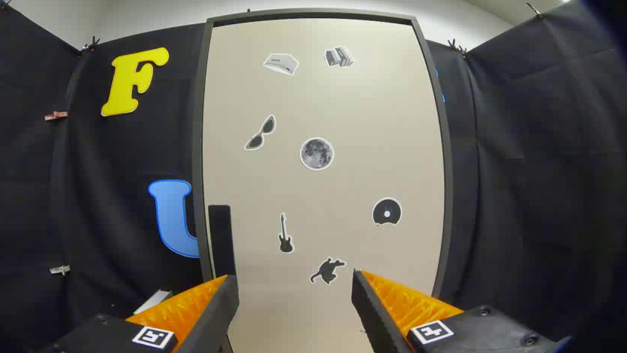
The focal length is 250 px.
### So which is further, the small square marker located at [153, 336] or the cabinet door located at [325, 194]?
the cabinet door

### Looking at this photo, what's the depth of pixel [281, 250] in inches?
roughly 13.0 inches

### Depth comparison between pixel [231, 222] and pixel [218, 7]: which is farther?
pixel [218, 7]

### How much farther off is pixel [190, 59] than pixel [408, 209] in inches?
roughly 17.1 inches

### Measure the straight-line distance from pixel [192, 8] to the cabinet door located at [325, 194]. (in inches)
roughly 51.8 inches

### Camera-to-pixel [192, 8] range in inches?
roughly 34.4 inches

